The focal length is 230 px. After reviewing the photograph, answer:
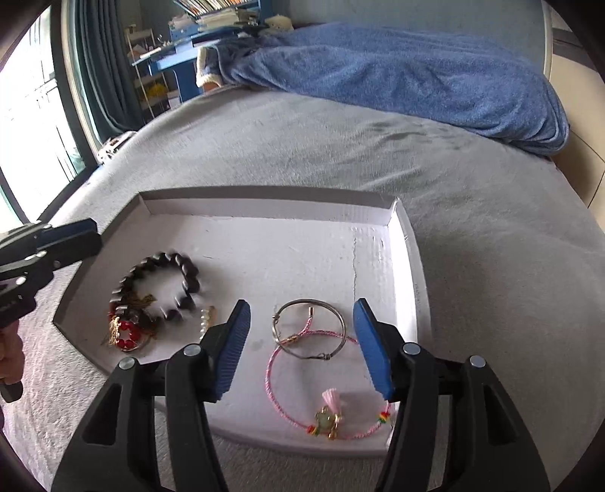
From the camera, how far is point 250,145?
1.193ft

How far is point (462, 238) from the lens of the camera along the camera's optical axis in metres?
0.206

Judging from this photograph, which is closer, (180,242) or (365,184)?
(180,242)

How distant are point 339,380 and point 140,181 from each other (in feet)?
1.341

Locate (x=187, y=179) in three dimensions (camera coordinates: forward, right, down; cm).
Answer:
(30.8, -16.8, -10.3)

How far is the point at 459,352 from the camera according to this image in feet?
0.424

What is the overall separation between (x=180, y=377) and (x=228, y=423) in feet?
0.267

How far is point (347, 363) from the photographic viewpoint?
0.439 feet

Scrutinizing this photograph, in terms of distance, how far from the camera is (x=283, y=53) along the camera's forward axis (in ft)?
2.001

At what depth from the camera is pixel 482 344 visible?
0.129 metres

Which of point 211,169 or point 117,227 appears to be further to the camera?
point 211,169

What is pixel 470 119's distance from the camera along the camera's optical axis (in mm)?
461

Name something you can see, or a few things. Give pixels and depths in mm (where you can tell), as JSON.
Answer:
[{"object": "silver bangle", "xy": [310, 327]}, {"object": "white shallow tray", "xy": [272, 242], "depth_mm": 207}, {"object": "blue blanket", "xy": [397, 76], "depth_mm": 514}, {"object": "pink cord bracelet", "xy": [325, 397]}, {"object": "pearl clip", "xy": [206, 320], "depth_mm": 157}]

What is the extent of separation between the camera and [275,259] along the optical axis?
0.194 metres

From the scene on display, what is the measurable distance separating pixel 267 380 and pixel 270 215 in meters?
0.150

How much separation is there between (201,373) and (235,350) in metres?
0.024

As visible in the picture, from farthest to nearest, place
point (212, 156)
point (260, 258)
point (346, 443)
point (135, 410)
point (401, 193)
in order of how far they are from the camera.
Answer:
point (212, 156) > point (401, 193) > point (260, 258) > point (346, 443) > point (135, 410)

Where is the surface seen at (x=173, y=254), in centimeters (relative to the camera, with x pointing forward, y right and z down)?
(19.2, -11.6, 0.5)
